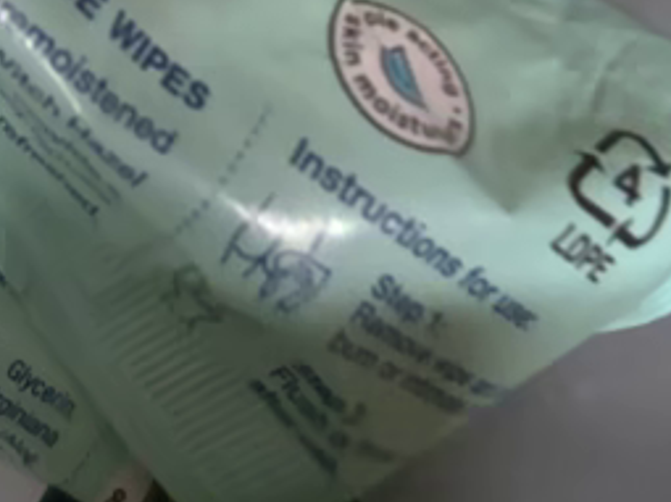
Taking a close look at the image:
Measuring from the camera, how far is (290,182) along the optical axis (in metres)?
0.085

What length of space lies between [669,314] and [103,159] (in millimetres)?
67

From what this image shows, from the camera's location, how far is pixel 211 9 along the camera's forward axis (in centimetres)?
8.3

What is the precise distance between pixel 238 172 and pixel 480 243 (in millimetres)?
25

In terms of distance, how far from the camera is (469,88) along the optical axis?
0.295ft

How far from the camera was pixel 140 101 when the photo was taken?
8.2 centimetres

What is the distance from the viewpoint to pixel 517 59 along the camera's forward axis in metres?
0.091

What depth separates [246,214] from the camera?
8.5 cm

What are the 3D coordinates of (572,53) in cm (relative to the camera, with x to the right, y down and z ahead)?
(2.4, -2.1, 9.2)

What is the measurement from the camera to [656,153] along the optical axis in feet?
0.307

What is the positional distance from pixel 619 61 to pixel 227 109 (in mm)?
41

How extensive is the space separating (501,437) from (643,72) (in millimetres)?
43

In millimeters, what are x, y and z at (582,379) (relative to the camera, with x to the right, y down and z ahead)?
(27, 14, 105)

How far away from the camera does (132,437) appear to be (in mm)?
88

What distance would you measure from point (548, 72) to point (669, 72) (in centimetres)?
1.2

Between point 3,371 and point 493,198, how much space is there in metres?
0.054

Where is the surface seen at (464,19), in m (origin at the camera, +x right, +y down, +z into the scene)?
(0.013, -0.024, 0.091)

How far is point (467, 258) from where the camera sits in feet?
0.294
